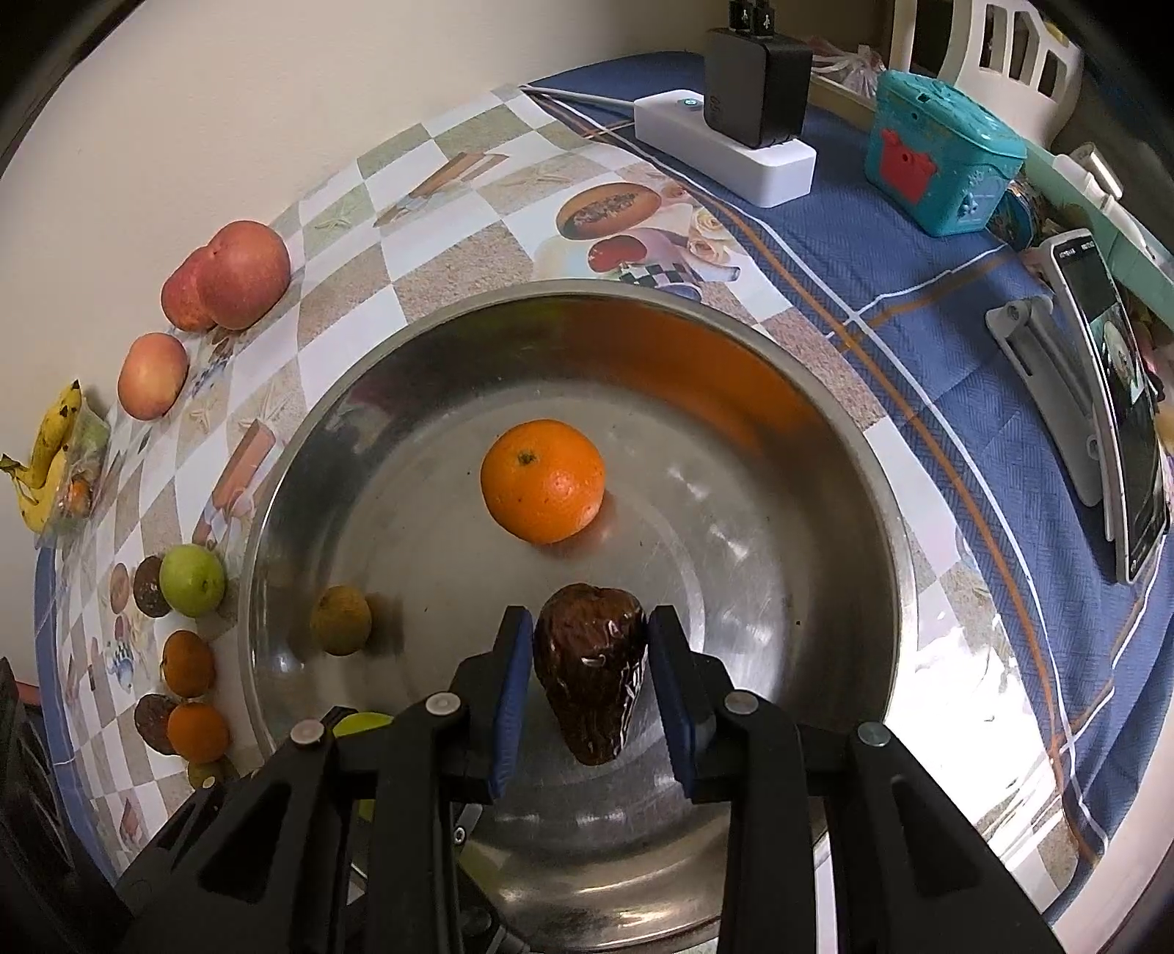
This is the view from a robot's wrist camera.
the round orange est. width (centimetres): 3.9
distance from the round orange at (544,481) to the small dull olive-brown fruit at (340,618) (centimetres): 9.2
